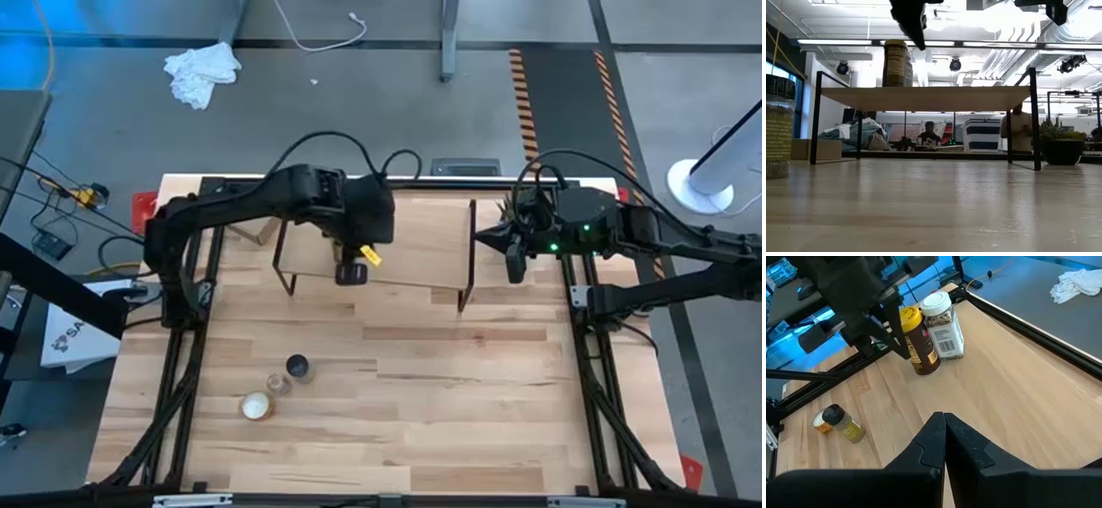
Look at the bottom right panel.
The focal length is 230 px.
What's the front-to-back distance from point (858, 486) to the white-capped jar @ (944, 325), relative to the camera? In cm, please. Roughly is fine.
31

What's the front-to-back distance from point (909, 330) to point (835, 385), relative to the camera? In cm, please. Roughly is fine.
38

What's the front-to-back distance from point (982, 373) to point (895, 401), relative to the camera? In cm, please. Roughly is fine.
23

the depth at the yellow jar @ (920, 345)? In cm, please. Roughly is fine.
36

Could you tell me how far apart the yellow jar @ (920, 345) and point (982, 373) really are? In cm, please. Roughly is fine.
11

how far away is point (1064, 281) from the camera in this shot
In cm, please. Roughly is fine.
190

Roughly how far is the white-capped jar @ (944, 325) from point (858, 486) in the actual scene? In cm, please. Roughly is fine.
33

